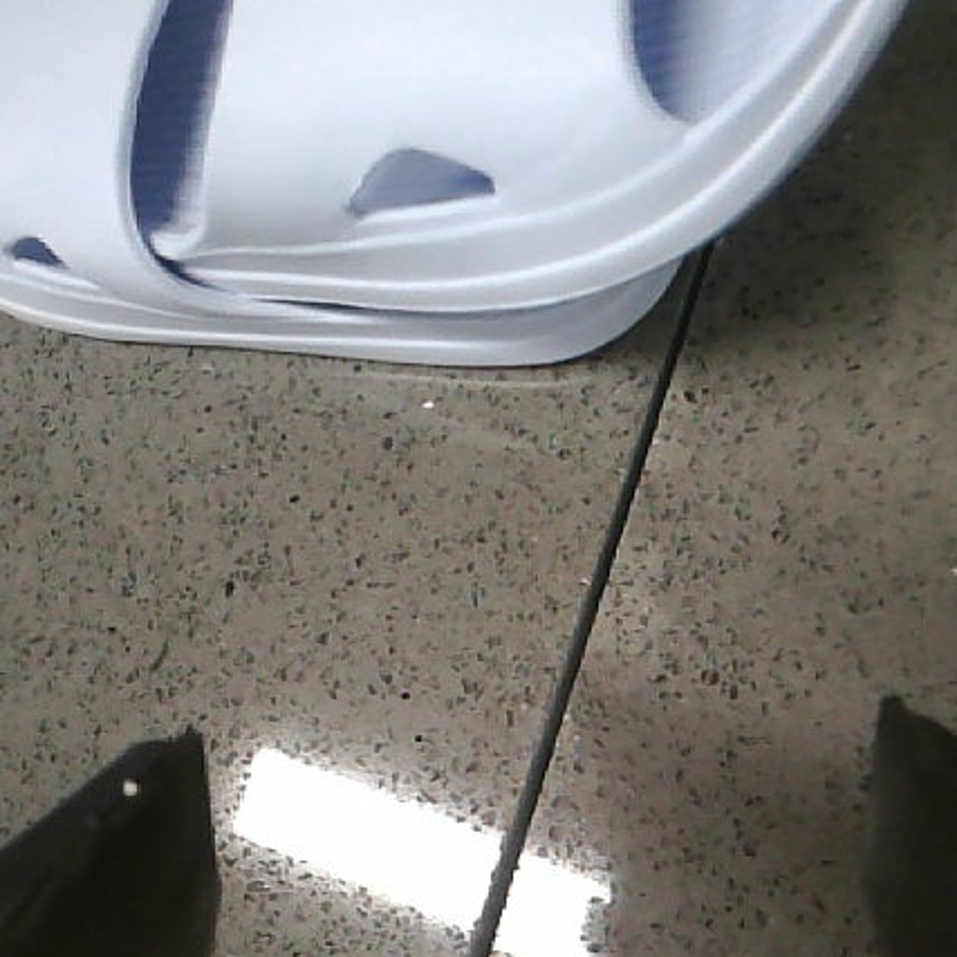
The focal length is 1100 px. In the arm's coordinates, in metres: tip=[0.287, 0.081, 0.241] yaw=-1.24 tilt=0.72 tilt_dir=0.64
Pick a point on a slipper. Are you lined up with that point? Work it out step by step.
Slipper: at (133, 169)
Going straight down, the gripper lands at: (698, 844)
Offset right in the picture ≈ -0.115 m
Offset up in the picture ≈ 0.154 m
Picture right, in the arm's axes = (cos(yaw), sin(yaw)) = (cos(-1.24), sin(-1.24)) = (0.325, -0.946)
Picture up, in the arm's axes = (-sin(yaw), cos(yaw)) = (0.946, 0.325)
Move = offset right × picture right + offset up × picture up = -0.115 × (0.325, -0.946) + 0.154 × (0.946, 0.325) = (0.108, 0.159) m
Target = tip + move = (0.287, 0.081) + (0.108, 0.159) = (0.395, 0.240) m
Distance to move = √(0.108² + 0.159²) = 0.192 m
Lined up (within 0.02 m)? 0.192 ≥ 0.02, so no
